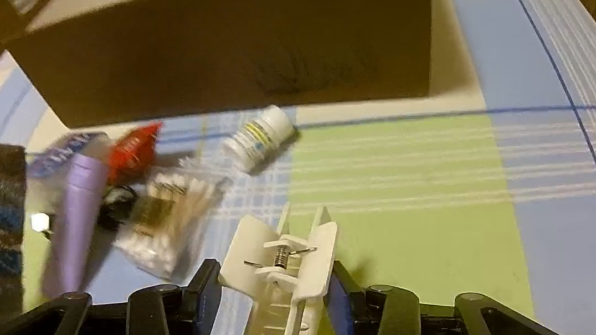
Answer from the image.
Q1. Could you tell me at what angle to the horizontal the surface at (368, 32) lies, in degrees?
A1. 90°

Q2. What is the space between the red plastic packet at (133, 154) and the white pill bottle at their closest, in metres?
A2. 0.049 m

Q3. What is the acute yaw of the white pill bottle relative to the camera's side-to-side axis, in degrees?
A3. 41°

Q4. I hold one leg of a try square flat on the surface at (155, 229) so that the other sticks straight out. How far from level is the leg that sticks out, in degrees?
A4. 83°

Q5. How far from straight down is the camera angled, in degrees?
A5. 38°

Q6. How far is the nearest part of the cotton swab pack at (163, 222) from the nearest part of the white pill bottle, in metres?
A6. 0.017 m

